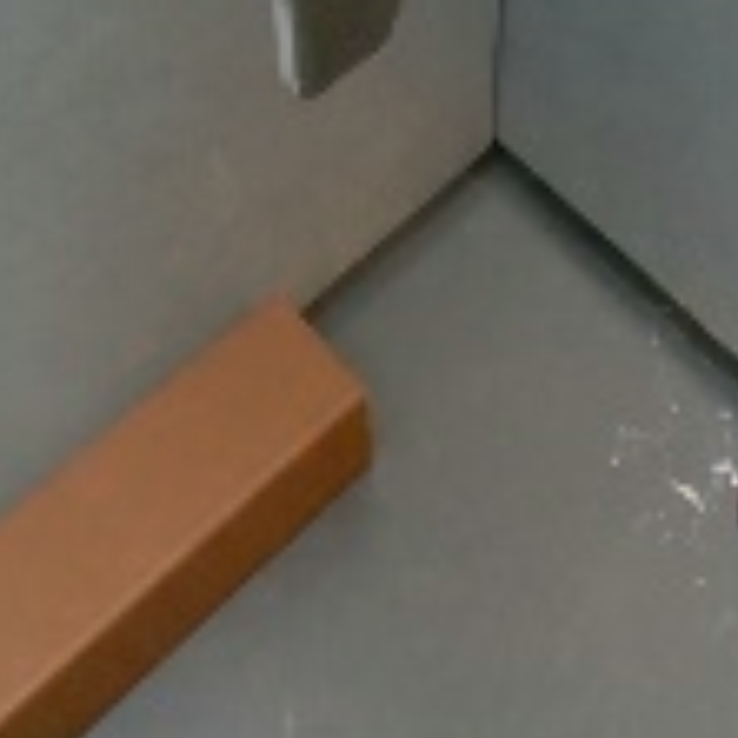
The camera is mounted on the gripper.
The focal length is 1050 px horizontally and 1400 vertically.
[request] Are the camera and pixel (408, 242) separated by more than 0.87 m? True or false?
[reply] false
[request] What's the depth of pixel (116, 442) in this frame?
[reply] approx. 0.33 m
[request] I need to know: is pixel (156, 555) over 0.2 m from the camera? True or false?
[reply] true
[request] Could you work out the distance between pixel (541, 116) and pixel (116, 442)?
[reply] approx. 0.18 m
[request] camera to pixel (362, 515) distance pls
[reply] approx. 0.34 m
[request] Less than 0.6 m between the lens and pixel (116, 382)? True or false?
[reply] true
